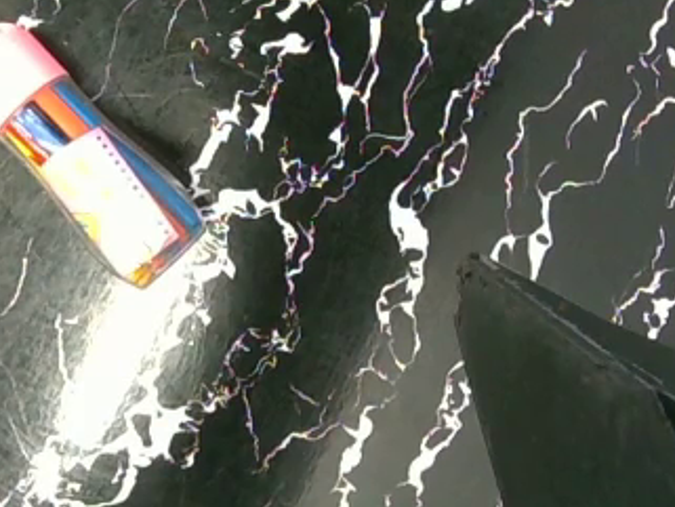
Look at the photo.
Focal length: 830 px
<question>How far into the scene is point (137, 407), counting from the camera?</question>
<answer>The depth is 0.40 meters.</answer>
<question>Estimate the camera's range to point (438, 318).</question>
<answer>Roughly 0.41 meters from the viewpoint.</answer>
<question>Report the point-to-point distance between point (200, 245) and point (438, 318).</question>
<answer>It's about 0.12 meters.</answer>
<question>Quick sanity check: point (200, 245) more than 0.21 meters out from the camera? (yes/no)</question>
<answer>yes</answer>
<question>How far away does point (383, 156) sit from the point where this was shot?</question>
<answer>Approximately 0.39 meters.</answer>
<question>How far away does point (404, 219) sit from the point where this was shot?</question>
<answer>That's 0.40 meters.</answer>
